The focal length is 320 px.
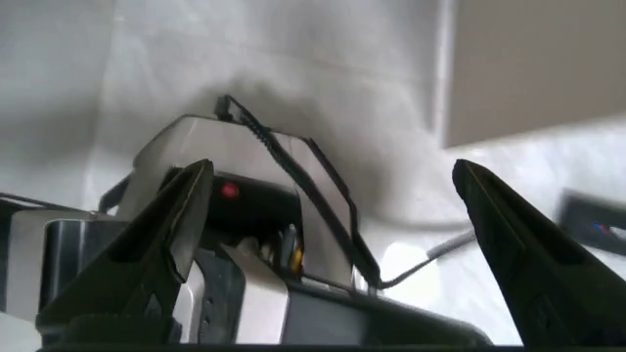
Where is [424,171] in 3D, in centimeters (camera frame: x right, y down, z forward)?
(25.7, -0.9, 72.6)

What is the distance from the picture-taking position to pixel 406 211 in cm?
73.5

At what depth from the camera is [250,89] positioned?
0.792 m

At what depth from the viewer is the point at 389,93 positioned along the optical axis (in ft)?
2.422

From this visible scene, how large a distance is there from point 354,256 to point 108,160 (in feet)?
2.370

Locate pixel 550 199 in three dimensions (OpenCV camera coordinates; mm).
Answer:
(489, 50, 651)

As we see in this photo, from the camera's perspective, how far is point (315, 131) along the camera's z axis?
2.520 feet

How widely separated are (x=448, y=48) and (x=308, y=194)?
482 millimetres

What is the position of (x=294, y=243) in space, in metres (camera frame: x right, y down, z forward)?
(-0.029, 0.117, 0.545)

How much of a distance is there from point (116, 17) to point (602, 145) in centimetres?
116.9

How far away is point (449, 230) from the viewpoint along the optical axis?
0.719 meters

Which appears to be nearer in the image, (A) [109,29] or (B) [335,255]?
(B) [335,255]

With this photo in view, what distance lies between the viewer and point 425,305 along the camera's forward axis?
0.732m

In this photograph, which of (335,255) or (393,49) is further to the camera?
(393,49)

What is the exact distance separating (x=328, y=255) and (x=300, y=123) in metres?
0.356

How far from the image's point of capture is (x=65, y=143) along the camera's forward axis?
0.783 m

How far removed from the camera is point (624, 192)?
24.62 inches

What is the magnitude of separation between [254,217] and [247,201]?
30 mm

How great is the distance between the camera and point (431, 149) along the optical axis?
72.2cm

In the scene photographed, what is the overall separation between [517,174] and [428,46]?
33.9 cm
